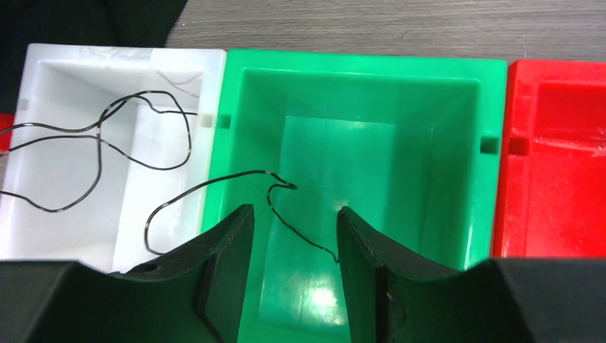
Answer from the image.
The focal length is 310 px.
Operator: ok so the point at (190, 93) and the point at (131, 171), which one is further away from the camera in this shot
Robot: the point at (131, 171)
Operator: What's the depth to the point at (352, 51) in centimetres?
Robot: 21.3 cm
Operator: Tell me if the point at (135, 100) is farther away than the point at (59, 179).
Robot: yes
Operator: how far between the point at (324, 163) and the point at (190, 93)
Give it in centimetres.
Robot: 9.4 cm
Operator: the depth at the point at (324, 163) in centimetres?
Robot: 20.7 cm
